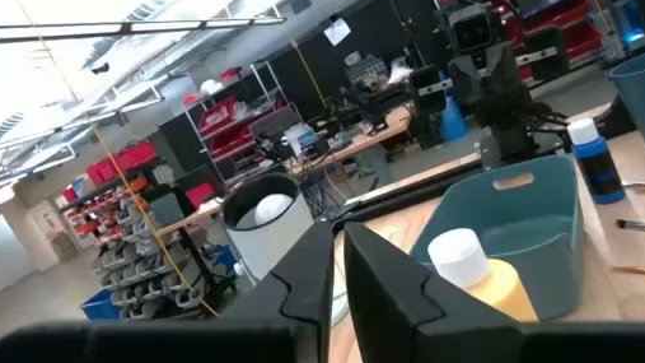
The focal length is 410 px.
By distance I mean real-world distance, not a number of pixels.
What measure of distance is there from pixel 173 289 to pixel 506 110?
2.828 metres

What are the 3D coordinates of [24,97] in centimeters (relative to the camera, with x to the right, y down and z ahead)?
(-353.9, -99.7, 464.3)

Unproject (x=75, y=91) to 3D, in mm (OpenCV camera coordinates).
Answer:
(-3147, -1151, 5024)

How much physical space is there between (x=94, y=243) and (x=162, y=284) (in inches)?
30.02

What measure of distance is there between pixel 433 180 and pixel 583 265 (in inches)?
17.18

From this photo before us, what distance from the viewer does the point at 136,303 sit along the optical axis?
3181 mm

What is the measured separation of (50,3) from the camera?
3.571 m

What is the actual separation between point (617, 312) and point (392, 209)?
47.9 centimetres

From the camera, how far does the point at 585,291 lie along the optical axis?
38.6cm

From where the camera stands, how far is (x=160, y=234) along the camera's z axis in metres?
2.741

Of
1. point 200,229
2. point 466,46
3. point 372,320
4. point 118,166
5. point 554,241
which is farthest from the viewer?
point 200,229

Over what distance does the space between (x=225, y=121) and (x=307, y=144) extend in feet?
9.651

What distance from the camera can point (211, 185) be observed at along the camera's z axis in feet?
9.626

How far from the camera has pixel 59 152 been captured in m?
5.232

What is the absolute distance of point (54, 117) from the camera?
5018 mm

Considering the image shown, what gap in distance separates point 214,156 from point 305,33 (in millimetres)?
1917

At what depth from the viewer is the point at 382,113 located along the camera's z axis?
7.500ft

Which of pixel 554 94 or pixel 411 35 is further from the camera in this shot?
pixel 411 35

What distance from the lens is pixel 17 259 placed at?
16.705 feet

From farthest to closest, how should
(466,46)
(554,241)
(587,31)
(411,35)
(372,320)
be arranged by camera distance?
(411,35) → (587,31) → (466,46) → (554,241) → (372,320)

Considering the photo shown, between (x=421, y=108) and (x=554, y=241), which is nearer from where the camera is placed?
(x=554, y=241)

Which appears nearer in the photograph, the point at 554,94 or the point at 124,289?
the point at 124,289

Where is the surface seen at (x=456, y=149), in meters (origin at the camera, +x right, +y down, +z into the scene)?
(1.197, -0.290, 3.772)
